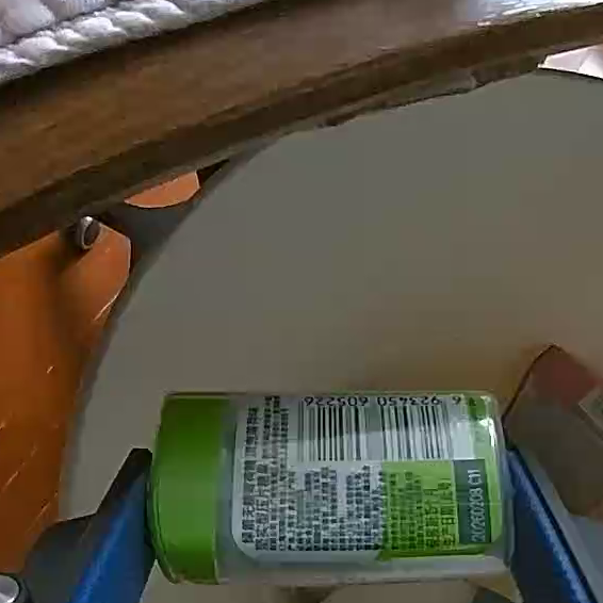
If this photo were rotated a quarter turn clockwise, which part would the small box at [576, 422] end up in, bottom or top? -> bottom
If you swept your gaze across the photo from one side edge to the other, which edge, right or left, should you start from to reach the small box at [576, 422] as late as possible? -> left
